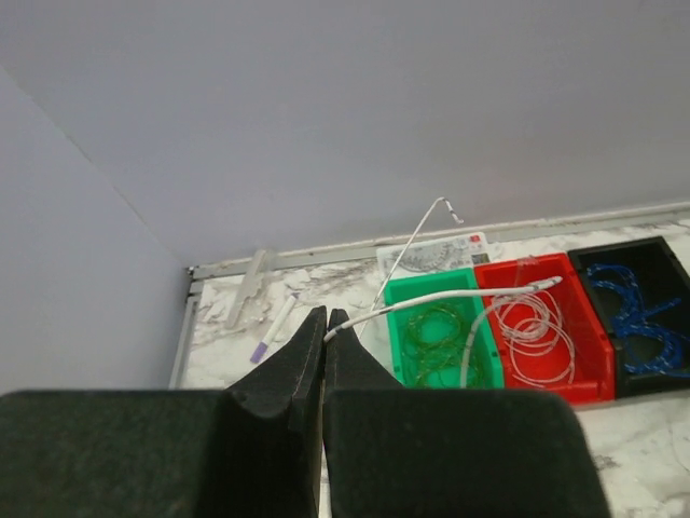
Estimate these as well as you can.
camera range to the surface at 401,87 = 495 mm
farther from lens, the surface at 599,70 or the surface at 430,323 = The surface at 430,323
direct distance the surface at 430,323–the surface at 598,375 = 213 mm
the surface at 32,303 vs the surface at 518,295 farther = The surface at 518,295
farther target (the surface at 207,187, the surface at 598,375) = The surface at 207,187
